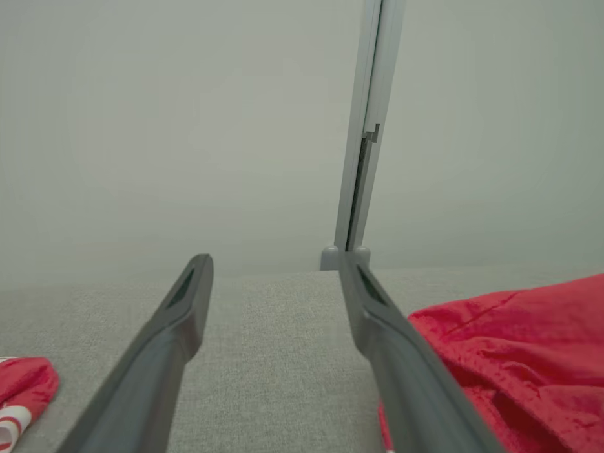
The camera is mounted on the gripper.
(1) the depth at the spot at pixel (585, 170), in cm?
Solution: About 75.1 centimeters
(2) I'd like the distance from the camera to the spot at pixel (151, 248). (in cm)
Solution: About 66.2 centimeters
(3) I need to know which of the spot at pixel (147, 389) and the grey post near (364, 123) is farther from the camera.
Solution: The grey post near (364, 123)
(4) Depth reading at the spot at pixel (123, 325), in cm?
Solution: About 27.6 centimeters
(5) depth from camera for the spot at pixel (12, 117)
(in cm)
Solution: About 51.7 centimeters
